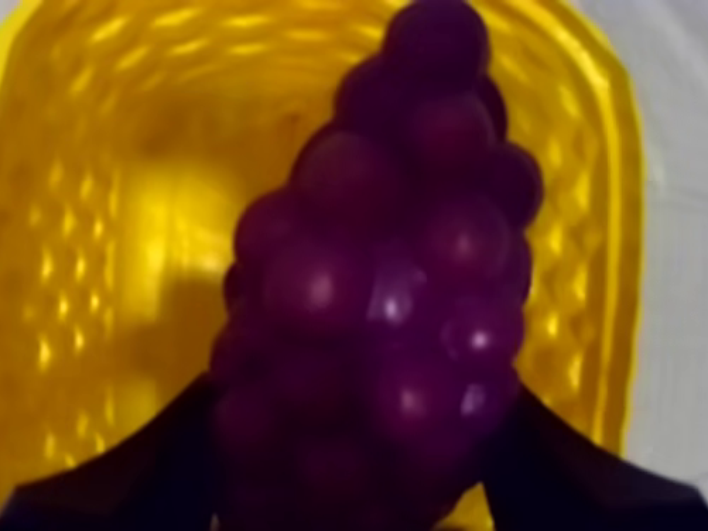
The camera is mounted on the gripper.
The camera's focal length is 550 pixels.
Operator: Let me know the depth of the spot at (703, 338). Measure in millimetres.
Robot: Approximately 267 mm.
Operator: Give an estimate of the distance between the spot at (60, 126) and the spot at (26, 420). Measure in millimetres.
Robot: About 83 mm apart.
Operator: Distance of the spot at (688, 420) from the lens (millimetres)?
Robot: Roughly 267 mm.
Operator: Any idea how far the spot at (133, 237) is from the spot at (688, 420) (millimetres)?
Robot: Around 305 mm, point to point.
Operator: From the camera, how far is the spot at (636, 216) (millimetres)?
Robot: Estimated at 149 mm.
